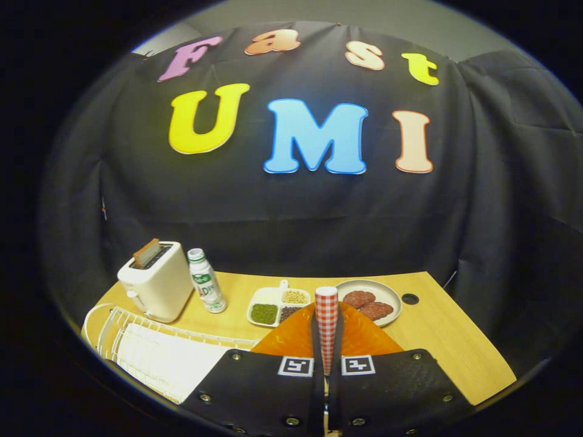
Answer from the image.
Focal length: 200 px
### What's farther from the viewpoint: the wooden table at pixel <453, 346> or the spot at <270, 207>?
the spot at <270, 207>

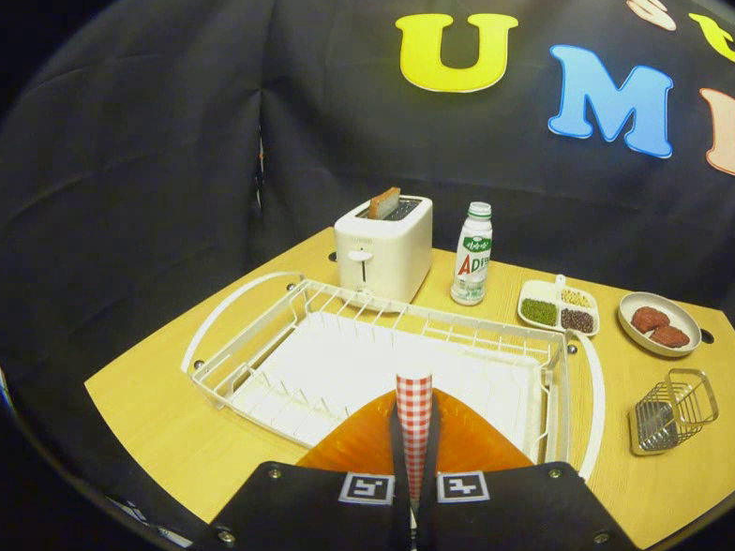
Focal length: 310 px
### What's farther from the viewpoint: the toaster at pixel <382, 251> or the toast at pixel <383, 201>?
the toast

